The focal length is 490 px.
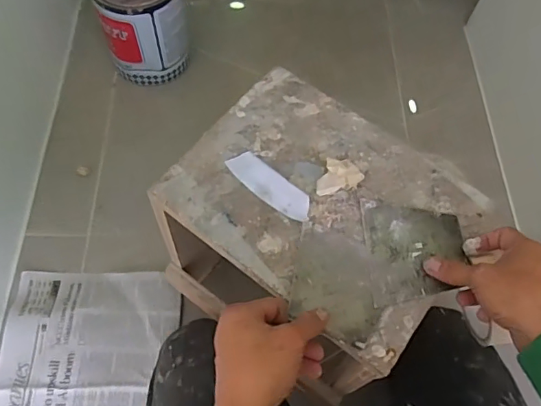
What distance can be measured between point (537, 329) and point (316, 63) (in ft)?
2.722

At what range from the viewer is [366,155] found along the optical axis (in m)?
0.528

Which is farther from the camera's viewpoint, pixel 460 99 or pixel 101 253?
pixel 460 99

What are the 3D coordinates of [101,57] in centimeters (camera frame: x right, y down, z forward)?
(-35.7, -30.7, 102.3)

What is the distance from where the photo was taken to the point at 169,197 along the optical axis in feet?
1.621

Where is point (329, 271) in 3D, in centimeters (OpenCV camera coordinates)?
(5.6, 6.5, 46.0)

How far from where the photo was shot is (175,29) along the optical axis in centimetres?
91.2

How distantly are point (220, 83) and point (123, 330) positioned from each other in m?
0.532

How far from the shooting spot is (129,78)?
997 millimetres

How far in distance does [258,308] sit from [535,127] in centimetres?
68.6

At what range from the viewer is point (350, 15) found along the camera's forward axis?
1.069 m

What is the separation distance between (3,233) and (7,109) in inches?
10.36

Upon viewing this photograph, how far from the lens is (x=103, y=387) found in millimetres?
748

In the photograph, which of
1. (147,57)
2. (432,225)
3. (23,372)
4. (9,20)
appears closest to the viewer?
(432,225)

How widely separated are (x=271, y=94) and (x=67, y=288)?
1.638ft

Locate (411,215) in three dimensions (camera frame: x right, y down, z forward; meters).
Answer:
(0.144, 0.013, 0.495)

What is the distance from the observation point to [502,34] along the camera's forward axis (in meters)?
0.915

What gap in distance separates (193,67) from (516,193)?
0.688m

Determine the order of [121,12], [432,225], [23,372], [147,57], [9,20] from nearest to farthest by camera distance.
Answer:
[432,225], [23,372], [121,12], [147,57], [9,20]

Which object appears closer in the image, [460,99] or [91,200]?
[91,200]

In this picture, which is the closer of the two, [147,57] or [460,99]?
[147,57]

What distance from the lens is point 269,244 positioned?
18.84 inches

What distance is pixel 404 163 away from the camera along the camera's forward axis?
1.710 feet
